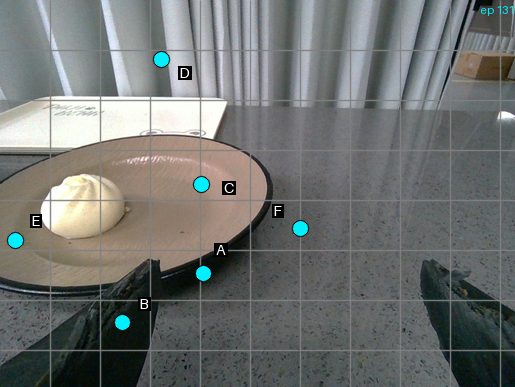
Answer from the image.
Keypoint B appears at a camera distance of 7.7 cm.
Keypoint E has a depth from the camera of 22.3 cm.
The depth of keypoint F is 29.5 cm.
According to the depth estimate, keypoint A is 24.2 cm from the camera.
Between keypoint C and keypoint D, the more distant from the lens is keypoint D.
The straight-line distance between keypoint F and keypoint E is 22.2 cm.
